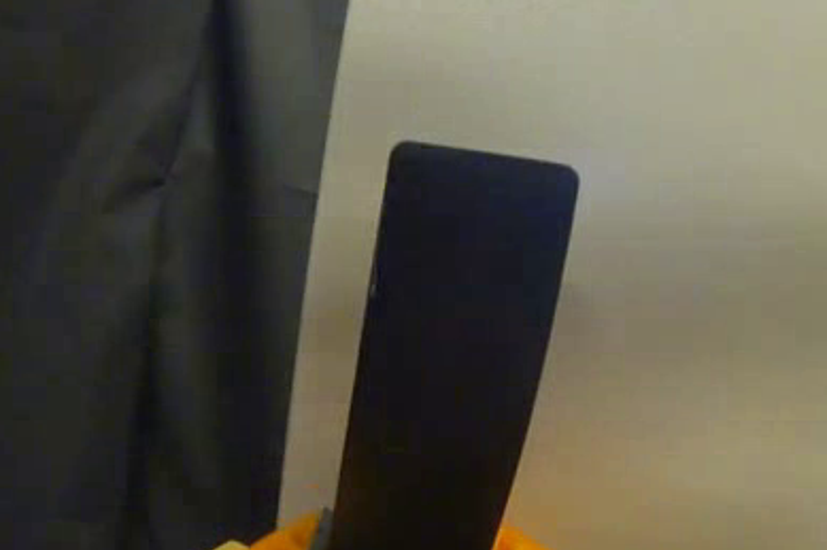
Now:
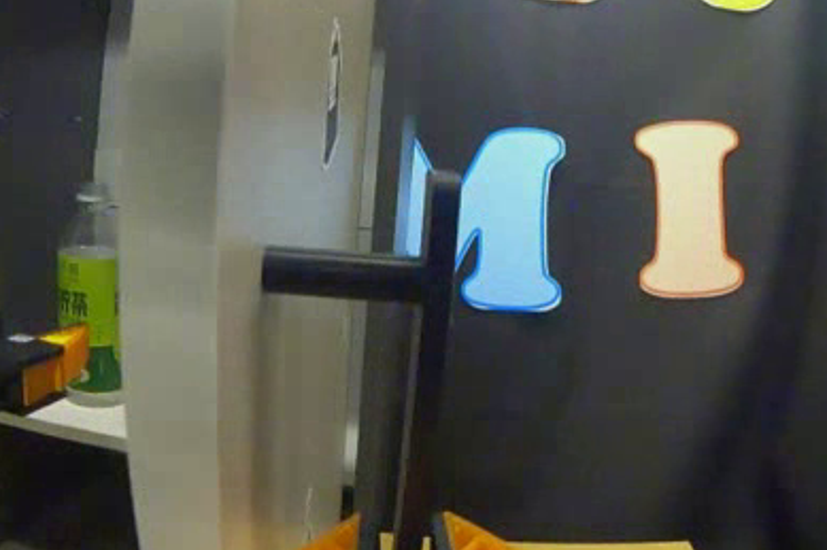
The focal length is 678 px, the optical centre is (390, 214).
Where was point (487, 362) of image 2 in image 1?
hidden
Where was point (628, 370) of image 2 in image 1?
out of view
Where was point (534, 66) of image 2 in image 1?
out of view
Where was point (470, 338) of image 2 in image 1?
hidden
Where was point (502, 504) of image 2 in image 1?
out of view
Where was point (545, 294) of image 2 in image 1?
out of view
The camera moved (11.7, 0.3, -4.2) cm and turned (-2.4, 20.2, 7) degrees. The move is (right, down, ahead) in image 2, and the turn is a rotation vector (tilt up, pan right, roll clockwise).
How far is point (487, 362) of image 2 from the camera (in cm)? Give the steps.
Match in image 1: hidden, so can't triangulate
Depth ≈ 93.8 cm
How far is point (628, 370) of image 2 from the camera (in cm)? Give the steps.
Match in image 1: out of view, so can't triangulate
Depth ≈ 92.2 cm
